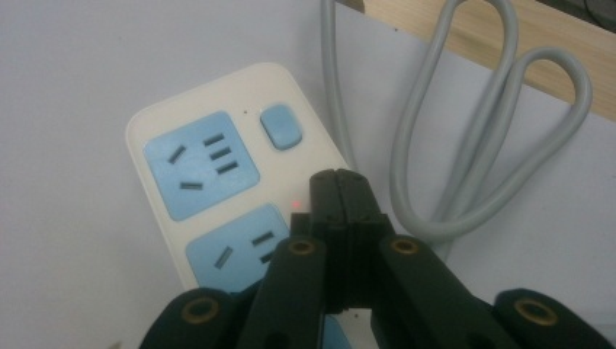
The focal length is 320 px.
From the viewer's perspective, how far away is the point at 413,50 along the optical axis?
0.598 ft

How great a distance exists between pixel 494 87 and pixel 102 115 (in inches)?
8.08

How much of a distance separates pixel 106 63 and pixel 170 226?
10.8cm

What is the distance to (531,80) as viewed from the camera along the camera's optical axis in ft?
0.646

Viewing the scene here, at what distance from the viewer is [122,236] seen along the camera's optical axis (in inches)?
5.39

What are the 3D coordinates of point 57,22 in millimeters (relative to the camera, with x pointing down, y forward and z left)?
(-82, 170, 135)

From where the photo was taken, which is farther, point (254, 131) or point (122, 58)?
point (122, 58)

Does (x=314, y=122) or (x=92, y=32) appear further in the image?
(x=92, y=32)

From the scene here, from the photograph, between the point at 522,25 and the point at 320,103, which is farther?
the point at 522,25

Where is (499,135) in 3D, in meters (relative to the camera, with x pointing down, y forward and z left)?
(-0.018, 0.148, -0.090)

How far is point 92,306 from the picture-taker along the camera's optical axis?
0.127 meters

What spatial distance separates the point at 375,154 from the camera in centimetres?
15.9

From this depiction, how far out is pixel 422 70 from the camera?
165mm

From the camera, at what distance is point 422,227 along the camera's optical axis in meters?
0.121

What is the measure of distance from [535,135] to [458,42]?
0.280ft

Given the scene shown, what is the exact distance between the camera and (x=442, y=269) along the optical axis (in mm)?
63

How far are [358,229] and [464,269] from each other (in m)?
0.093

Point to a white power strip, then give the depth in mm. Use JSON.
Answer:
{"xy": [218, 181], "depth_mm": 116}
